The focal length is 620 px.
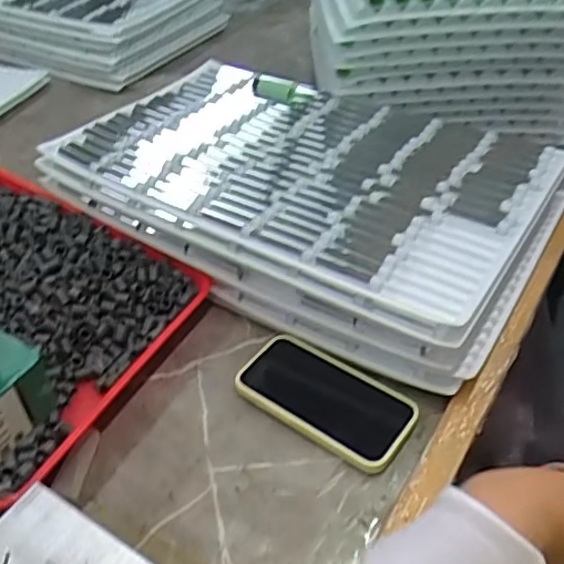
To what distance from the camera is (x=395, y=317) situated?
0.517 m

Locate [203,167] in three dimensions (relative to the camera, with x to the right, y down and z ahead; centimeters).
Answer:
(-8.5, -12.3, 66.9)

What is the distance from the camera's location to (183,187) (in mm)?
644

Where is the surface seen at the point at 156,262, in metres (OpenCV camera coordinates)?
(-0.129, -0.020, 0.633)

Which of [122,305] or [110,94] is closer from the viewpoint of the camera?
[122,305]

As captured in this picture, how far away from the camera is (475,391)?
52.2cm

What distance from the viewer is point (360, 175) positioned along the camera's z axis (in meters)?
0.659

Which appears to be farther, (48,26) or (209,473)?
(48,26)

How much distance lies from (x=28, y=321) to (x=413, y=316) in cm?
34.1

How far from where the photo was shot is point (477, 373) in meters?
0.526

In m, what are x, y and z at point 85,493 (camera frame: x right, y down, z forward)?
(-0.155, 0.168, 0.486)

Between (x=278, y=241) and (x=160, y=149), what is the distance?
0.205 meters

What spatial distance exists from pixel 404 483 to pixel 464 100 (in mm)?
533

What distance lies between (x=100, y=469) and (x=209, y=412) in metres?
0.103

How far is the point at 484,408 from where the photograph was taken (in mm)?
509

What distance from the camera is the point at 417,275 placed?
54.5cm

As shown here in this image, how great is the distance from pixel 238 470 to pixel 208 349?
0.136 metres

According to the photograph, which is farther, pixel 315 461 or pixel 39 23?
pixel 39 23

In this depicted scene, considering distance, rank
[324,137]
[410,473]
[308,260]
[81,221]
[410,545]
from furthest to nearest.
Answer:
[324,137] > [81,221] > [308,260] > [410,473] > [410,545]

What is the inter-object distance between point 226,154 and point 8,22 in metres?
0.652

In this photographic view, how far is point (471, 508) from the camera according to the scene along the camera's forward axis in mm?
317

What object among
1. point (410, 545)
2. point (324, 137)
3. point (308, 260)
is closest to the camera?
point (410, 545)

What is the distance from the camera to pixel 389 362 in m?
0.544
